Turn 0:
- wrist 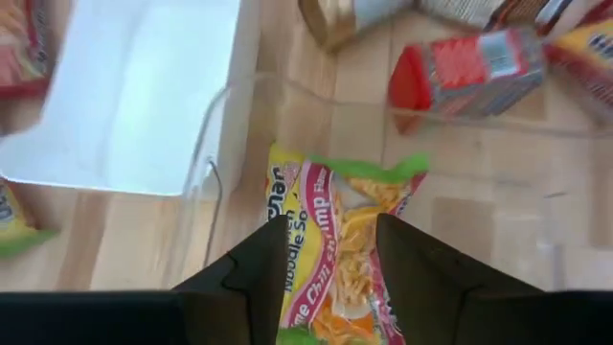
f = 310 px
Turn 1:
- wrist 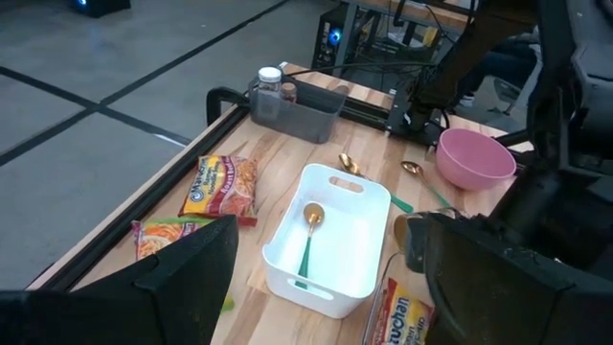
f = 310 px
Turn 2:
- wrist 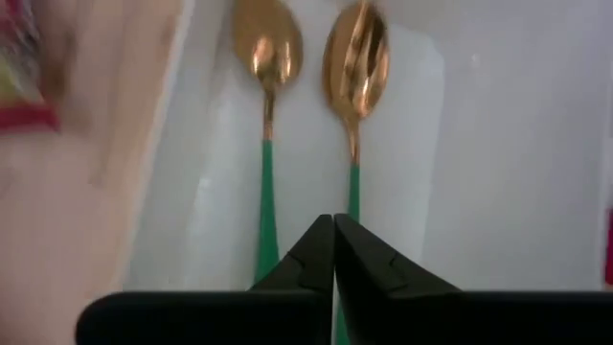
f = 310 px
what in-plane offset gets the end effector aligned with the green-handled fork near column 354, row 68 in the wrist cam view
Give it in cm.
1.2 right / 5.3 up
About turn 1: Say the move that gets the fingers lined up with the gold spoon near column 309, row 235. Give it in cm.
1.1 left / 19.5 down
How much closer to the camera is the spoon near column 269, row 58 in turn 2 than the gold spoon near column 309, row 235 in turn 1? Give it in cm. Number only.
34.2
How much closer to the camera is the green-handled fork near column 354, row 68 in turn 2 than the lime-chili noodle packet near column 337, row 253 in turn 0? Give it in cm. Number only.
4.2
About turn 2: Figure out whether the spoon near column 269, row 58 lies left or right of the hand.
left
